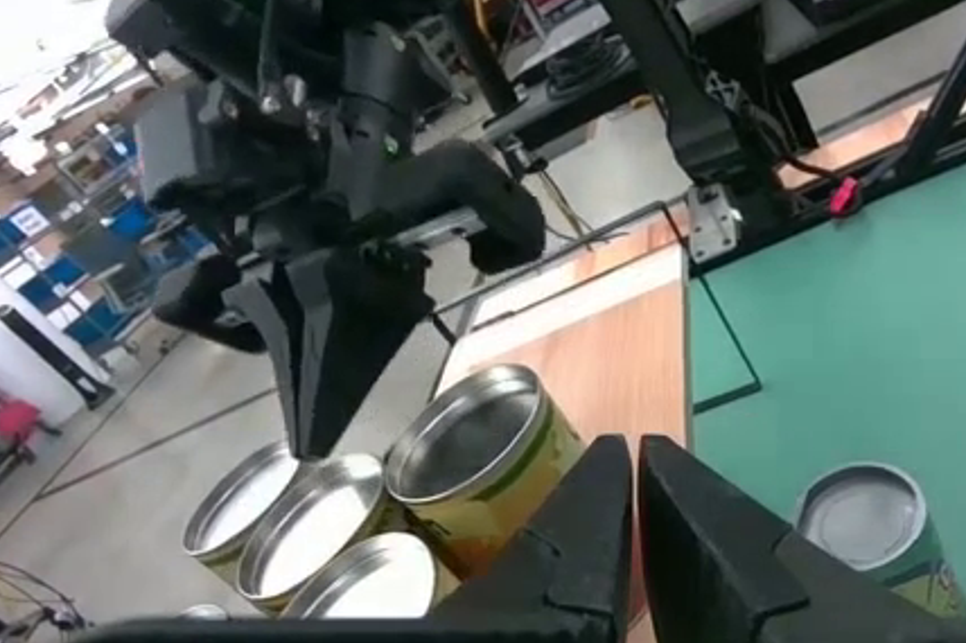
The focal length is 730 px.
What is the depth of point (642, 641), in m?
0.288
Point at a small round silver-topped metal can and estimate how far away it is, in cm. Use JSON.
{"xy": [387, 580], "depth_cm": 22.3}
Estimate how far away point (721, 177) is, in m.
0.698
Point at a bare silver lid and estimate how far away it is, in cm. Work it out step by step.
Location: (863, 504)
Edge pixels: (817, 480), (911, 542)
Size in pixels = sqrt((911 - 817)^2 + (542 - 480)^2) = 113 px
Actual size ≈ 5.6 cm
Distance = focal length * actual size / size in pixels = 730 * 5.6 / 113 = 36.2 cm
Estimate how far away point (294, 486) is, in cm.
29.9
